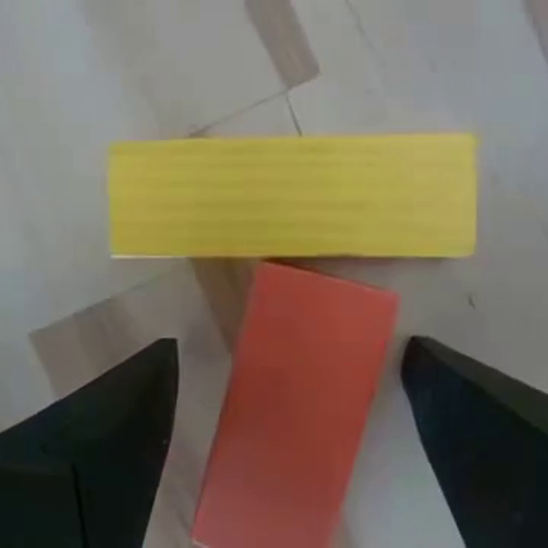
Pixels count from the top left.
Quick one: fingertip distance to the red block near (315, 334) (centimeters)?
Around 2.5 cm.
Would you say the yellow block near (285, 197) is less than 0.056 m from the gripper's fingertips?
Yes.
